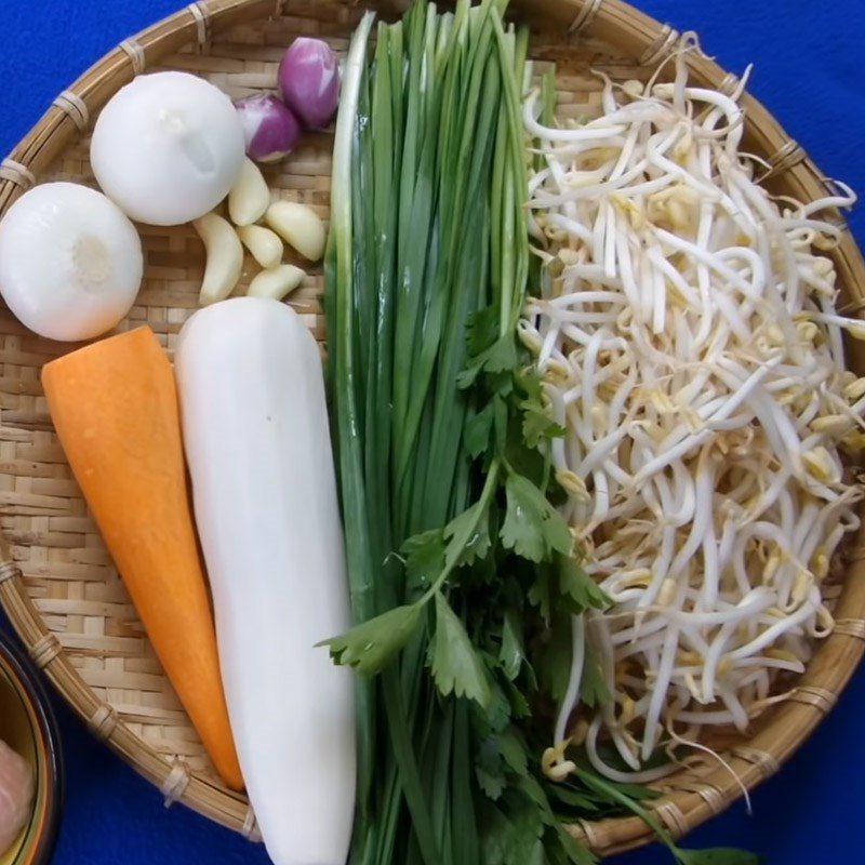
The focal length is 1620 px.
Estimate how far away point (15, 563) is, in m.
0.645
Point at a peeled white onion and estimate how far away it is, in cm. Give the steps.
Pixel: (168, 148)
Edge pixels: (115, 201), (222, 92)
Apparent span = √((222 − 115)² + (201 − 92)²) = 153 px
True span ≈ 6.2 cm
Depth = focal length × true span ÷ apparent span = 1620 × 6.2 ÷ 153 = 65.6 cm
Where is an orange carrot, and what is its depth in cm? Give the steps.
Pixel: (146, 509)
Edge pixels: (94, 344), (234, 788)
Apparent span = √((234 − 94)² + (788 − 344)²) = 466 px
True span ≈ 18.6 cm
Depth = focal length × true span ÷ apparent span = 1620 × 18.6 ÷ 466 = 64.7 cm
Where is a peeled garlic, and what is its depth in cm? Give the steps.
Pixel: (218, 257)
Edge pixels: (214, 213), (220, 300)
Apparent span = √((220 − 214)² + (300 − 213)²) = 87 px
True span ≈ 3.6 cm
Depth = focal length × true span ÷ apparent span = 1620 × 3.6 ÷ 87 = 67.0 cm
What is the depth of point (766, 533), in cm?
68.0
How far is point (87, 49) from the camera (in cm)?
75.1
